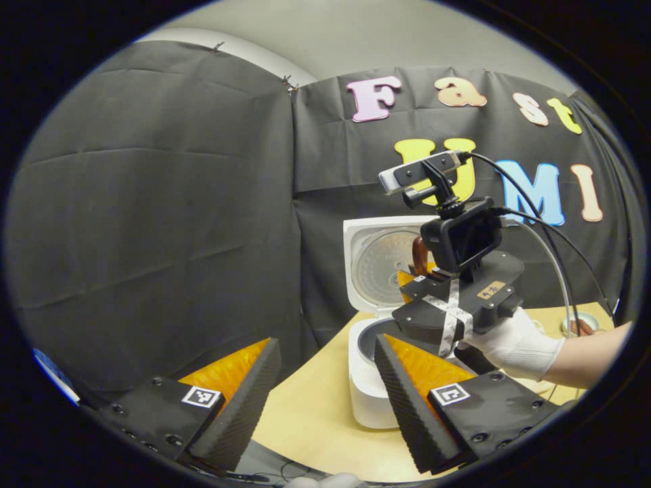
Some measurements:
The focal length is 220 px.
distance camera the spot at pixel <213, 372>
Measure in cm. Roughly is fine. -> Close to 9 centimeters.
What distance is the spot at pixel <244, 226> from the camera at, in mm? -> 840 millimeters from the camera.
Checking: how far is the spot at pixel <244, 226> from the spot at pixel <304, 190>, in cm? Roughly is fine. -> 42 centimeters
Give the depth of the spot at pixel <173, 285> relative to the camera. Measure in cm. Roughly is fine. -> 57 centimeters, roughly.
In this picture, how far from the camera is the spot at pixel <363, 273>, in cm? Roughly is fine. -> 52 centimeters from the camera.
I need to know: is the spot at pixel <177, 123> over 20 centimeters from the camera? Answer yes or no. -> Yes
